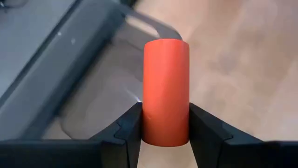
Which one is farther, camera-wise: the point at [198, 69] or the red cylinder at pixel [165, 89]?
the point at [198, 69]
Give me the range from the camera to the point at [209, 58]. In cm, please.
around 22.2 centimetres
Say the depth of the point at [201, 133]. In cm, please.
around 7.9 centimetres
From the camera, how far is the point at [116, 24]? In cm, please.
around 24.8 centimetres
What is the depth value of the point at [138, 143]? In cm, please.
around 8.8 centimetres
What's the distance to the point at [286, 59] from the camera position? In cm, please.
around 20.4 centimetres
